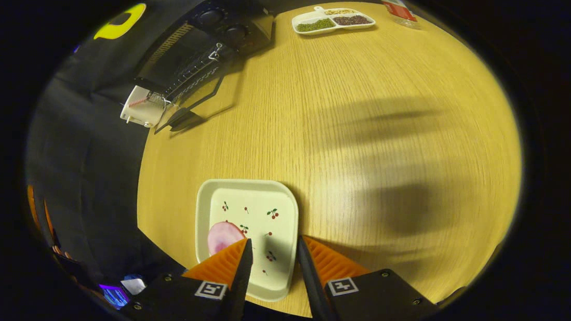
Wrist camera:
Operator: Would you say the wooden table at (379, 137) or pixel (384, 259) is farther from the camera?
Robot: wooden table at (379, 137)
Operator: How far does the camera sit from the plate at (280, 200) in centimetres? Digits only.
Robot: 16
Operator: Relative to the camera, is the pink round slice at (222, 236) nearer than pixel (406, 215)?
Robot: no
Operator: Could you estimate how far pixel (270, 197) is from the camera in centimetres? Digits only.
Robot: 16
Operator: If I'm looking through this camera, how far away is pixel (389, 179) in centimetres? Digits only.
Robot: 12
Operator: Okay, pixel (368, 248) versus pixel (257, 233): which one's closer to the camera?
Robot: pixel (368, 248)
